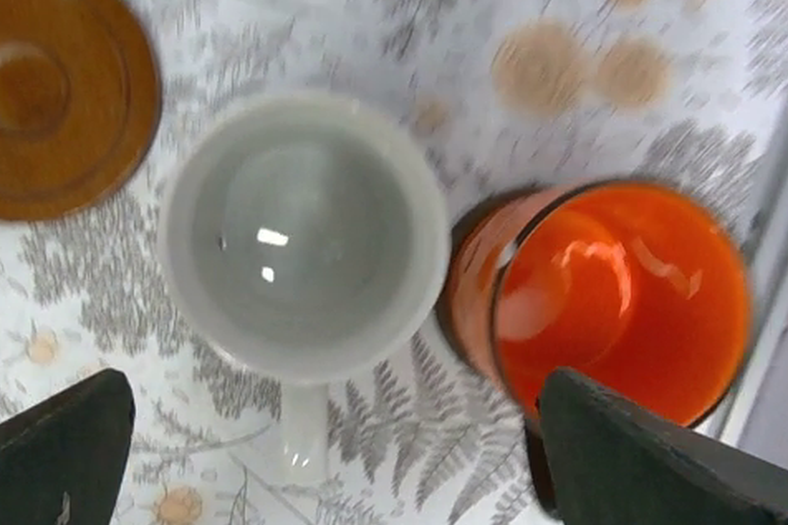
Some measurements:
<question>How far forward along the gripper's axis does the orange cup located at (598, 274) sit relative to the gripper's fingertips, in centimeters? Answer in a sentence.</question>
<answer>Looking down the gripper's axis, the fingertips are behind the orange cup located at (598, 274) by 12.2 cm.</answer>
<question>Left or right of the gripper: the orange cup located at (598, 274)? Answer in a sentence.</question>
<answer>To center on the orange cup located at (598, 274), the arm must translate right.</answer>
